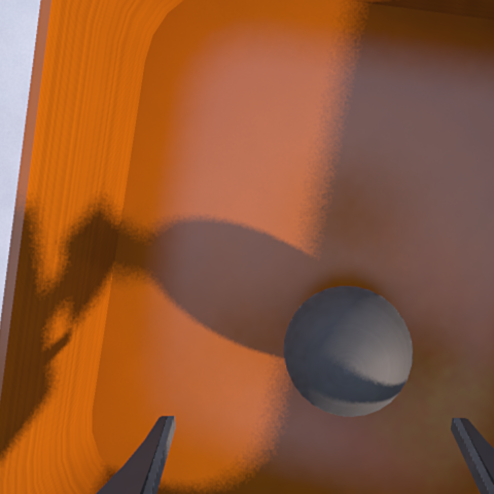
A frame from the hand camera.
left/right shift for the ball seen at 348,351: 1 centimeter right.
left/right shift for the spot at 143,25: 6 centimeters left.
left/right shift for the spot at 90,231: 8 centimeters left.
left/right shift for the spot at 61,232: 8 centimeters left.
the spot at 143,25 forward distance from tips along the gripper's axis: 8 centimeters.
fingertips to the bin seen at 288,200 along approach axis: 6 centimeters.
